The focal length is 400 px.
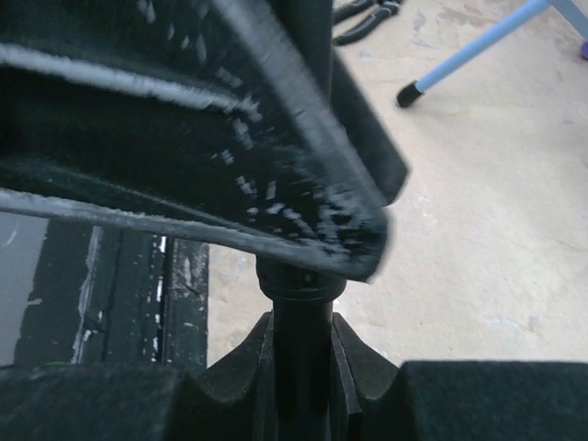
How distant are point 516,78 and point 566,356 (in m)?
0.304

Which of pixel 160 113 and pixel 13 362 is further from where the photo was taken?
pixel 13 362

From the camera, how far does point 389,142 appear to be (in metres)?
0.108

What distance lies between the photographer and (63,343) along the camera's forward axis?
0.319 meters

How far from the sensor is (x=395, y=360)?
29.8 cm

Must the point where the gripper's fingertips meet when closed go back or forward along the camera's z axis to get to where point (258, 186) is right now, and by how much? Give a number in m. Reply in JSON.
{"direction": "back", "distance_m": 0.077}

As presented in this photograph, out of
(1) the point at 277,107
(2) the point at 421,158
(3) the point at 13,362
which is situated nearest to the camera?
(1) the point at 277,107

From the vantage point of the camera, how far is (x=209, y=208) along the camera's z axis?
2.84 inches

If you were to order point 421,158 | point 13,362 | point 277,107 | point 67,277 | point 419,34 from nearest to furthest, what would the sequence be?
1. point 277,107
2. point 13,362
3. point 67,277
4. point 421,158
5. point 419,34

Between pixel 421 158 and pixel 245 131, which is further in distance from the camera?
pixel 421 158

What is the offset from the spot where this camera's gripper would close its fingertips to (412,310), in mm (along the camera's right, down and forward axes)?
(92, 35, 170)

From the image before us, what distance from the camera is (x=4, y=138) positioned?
0.072 metres

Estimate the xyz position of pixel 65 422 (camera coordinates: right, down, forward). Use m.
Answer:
(-0.018, 0.016, 0.031)

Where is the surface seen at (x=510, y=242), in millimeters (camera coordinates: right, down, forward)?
(189, 19, 339)

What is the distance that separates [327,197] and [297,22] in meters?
0.032

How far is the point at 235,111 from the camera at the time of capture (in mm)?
65

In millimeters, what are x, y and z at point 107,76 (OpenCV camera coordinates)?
(-30, -23, 65)

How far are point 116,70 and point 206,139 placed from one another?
0.018 meters

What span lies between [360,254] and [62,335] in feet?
1.083

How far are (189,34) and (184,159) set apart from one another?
0.065 feet

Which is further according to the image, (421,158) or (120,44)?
(421,158)

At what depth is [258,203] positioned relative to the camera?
7.0 centimetres

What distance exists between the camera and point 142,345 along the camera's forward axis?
31.8cm

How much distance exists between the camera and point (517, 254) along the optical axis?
333mm

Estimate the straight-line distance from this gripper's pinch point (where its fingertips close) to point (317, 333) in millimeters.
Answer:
42

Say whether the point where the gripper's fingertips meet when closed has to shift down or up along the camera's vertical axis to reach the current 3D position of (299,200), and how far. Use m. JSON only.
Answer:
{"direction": "up", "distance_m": 0.041}

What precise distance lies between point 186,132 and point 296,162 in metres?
0.019
